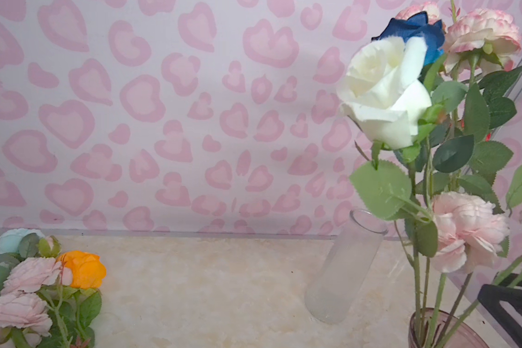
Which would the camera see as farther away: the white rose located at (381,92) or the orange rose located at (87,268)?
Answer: Out of the white rose located at (381,92) and the orange rose located at (87,268), the one further from the camera is the orange rose.
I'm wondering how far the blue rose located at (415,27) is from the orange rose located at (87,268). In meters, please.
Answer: The distance from the orange rose located at (87,268) to the blue rose located at (415,27) is 0.504 meters.
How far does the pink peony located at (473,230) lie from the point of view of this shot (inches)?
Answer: From the lens, the pink peony located at (473,230) is about 9.8 inches away.
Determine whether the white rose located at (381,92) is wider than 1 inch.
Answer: Yes.
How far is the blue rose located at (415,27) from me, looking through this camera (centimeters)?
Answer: The depth of the blue rose located at (415,27) is 27.2 centimeters.
